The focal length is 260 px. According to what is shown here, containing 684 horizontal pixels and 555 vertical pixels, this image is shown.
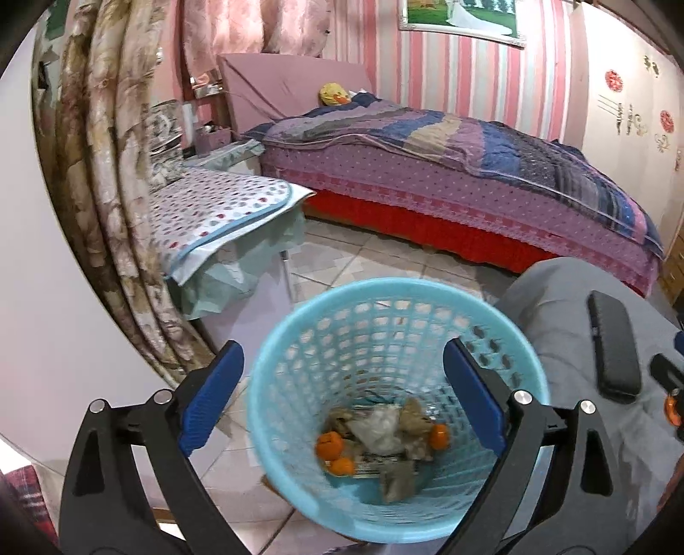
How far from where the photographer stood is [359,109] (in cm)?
169.4

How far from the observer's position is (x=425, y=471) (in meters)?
0.280

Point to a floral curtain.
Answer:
(107, 192)

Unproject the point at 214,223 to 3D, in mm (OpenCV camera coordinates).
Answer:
(-236, -90, 444)

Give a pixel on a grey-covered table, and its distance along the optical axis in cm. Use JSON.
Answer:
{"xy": [556, 308], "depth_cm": 24.6}

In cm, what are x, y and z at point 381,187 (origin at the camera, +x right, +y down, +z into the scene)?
(16.7, -35.1, 105.6)

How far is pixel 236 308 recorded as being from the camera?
1.995ft

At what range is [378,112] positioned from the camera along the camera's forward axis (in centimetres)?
171.6

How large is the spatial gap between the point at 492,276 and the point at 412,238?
0.406 metres

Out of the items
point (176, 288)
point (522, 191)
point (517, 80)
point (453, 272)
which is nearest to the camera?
point (176, 288)

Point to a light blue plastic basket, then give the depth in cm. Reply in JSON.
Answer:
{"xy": [299, 342], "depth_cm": 24.3}

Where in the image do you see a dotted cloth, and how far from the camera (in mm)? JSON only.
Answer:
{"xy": [222, 214], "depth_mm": 468}

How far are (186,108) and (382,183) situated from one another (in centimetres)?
109.0

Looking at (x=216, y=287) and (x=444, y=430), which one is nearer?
(x=444, y=430)

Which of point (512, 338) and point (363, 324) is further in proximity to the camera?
point (363, 324)

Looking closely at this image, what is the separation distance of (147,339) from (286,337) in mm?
292

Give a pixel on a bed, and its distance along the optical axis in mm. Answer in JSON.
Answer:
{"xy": [470, 176], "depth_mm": 849}

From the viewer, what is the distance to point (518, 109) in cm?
184.1

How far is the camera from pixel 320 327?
262 millimetres

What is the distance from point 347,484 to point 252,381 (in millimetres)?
246

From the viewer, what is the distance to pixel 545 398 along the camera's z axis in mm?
149

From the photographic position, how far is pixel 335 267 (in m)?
1.102
